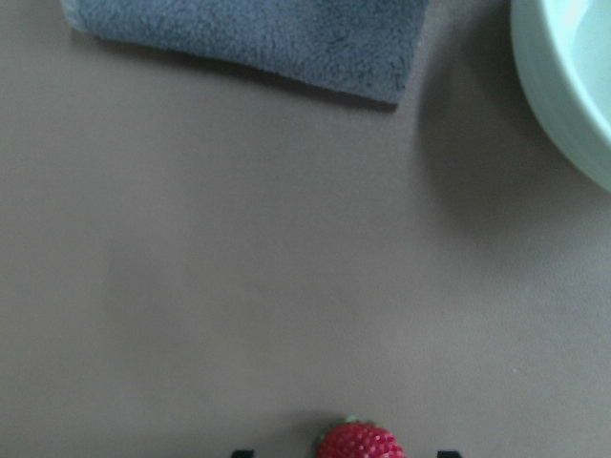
The spot at pixel 77,103 lies at roughly 16 centimeters from the camera.
The distance from the camera to the spot at pixel 407,71 comes out to 15 centimeters.
The range from the camera to the spot at pixel 144,63 is 16 centimeters.
The distance from the camera to the spot at pixel 598,399 is 16 centimeters.
The depth of the spot at pixel 246,186 is 16 centimeters.
